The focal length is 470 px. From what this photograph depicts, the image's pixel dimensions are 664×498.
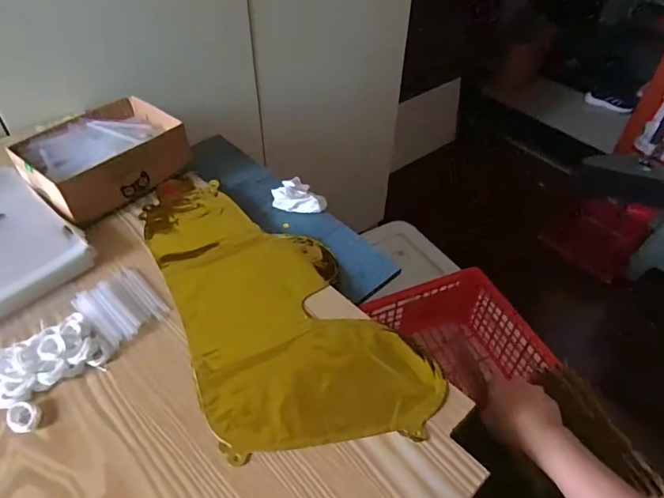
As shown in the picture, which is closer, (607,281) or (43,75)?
(43,75)

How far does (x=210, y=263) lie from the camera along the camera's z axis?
1.836 feet

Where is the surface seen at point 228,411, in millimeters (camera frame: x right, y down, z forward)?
(-93, 147, 422)

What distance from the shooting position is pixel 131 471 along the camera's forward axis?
0.39 metres

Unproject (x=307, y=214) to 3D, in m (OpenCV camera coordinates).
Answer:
(-0.034, -0.047, 0.642)

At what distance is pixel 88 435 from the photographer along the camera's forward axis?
41.0 cm

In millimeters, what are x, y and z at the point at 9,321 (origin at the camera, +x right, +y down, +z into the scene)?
(-338, 76, 490)

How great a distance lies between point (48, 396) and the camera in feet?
1.41

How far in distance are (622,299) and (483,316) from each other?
114.1 cm

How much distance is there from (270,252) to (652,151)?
1512 millimetres

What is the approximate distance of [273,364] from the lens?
461mm

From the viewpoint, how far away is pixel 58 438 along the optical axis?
408 millimetres

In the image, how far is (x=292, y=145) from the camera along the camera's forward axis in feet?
3.71

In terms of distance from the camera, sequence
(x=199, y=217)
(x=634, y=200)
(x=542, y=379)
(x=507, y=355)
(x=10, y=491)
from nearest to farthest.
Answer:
(x=10, y=491)
(x=199, y=217)
(x=542, y=379)
(x=507, y=355)
(x=634, y=200)

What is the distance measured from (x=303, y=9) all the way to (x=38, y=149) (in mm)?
622

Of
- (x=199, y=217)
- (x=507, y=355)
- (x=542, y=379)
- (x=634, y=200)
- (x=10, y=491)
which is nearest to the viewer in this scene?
(x=10, y=491)

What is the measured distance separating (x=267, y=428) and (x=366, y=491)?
0.10m

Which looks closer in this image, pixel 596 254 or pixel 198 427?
pixel 198 427

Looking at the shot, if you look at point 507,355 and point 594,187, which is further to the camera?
point 594,187

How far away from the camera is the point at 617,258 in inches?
67.97

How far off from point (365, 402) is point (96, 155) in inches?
18.29

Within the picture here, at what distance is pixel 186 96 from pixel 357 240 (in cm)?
62.9

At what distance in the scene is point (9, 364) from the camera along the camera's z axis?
43.5 cm
